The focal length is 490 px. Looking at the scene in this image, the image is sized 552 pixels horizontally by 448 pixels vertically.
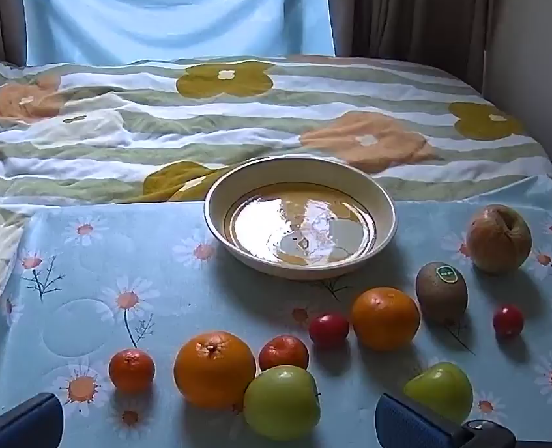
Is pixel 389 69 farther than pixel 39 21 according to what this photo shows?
No

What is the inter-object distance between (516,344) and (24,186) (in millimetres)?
946

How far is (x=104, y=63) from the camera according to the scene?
1670 millimetres

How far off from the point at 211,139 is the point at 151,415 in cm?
78.9

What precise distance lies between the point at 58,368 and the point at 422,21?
158.4 centimetres

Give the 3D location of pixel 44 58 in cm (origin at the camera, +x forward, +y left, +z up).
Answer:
(163.8, 85.8, 66.4)

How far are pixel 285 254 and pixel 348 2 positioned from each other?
133.6 cm

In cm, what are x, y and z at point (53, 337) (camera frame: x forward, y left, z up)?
(39.3, 19.9, -9.9)

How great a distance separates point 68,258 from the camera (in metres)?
0.478

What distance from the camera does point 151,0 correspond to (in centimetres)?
157.1

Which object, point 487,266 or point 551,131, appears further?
point 551,131

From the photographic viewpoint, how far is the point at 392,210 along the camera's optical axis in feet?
1.643

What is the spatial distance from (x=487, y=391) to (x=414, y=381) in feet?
0.283

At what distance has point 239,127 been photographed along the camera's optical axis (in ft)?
3.603

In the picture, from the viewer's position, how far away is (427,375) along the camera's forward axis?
327mm

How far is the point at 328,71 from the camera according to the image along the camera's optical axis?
4.352 feet

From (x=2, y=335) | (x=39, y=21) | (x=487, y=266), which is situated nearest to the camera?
(x=2, y=335)

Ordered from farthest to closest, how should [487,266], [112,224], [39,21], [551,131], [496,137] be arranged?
[39,21], [551,131], [496,137], [112,224], [487,266]

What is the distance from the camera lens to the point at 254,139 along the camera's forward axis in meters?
1.049

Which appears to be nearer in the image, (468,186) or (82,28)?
(468,186)

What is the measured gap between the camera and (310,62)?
1.408 metres

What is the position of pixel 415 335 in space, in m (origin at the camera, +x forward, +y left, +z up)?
(0.411, -0.125, -0.096)

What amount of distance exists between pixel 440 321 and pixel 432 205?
197 millimetres
